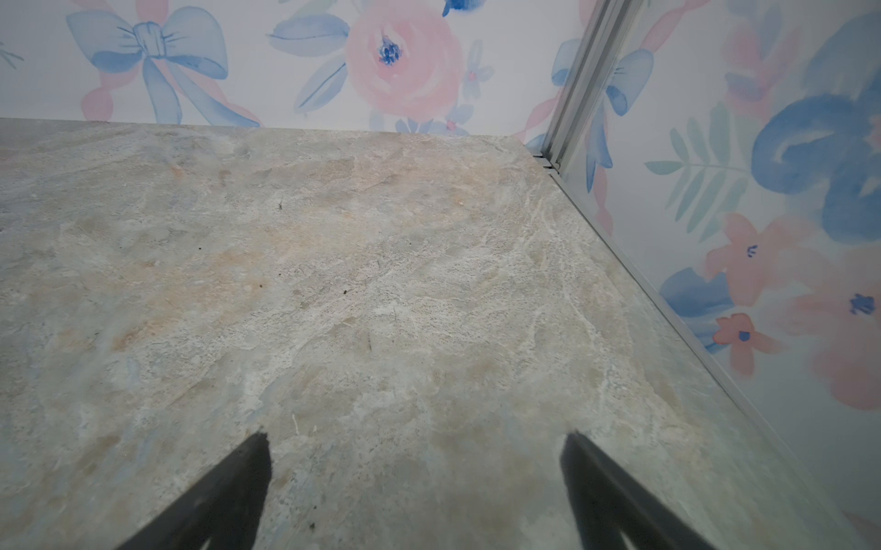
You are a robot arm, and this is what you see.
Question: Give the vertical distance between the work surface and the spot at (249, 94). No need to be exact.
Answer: Its height is 3 cm.

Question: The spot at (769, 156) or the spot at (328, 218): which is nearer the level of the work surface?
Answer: The spot at (328, 218) is lower.

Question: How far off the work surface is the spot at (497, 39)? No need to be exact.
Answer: It's 10 cm up.

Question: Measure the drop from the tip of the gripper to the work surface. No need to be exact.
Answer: The tips are 8 cm up.

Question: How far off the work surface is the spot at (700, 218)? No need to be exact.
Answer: It's 3 cm up.

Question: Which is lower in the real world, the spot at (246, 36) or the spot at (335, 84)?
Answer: It's the spot at (335, 84).

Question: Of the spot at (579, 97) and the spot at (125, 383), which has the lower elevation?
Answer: The spot at (125, 383) is lower.

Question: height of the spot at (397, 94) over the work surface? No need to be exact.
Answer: Its height is 4 cm.

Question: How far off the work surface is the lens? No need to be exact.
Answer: It's 18 cm up.

